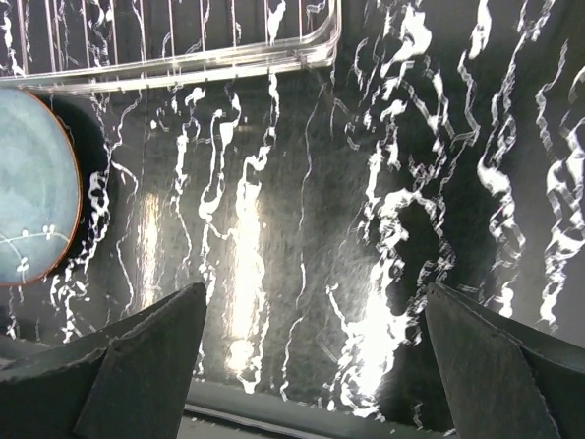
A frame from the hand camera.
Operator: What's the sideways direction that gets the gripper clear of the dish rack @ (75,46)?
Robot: right
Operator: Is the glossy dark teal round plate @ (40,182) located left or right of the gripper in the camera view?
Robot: left
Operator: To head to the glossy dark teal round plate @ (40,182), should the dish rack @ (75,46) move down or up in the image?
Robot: down
